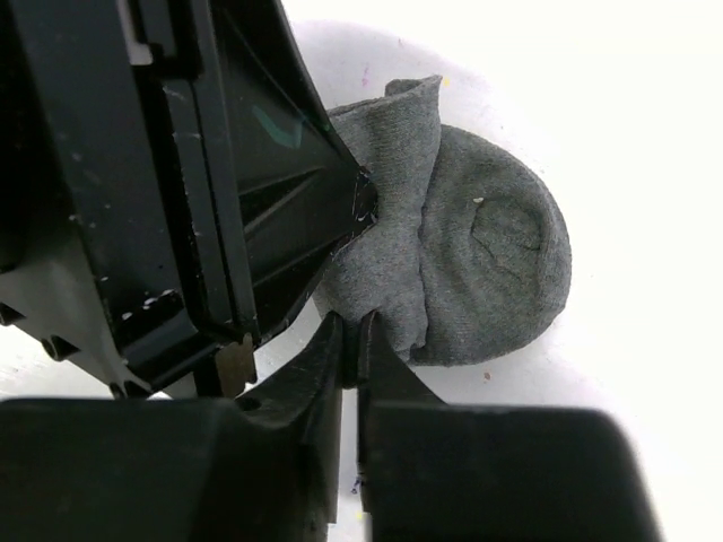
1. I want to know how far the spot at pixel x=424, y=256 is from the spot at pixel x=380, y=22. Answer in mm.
roughly 95 mm
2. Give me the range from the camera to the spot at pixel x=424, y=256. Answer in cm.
roughly 15.8 cm
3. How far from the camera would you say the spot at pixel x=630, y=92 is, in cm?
roughly 17.7 cm
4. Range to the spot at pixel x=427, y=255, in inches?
roughly 6.2 in
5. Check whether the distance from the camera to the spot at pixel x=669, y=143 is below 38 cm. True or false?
true
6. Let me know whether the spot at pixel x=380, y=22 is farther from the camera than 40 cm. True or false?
false
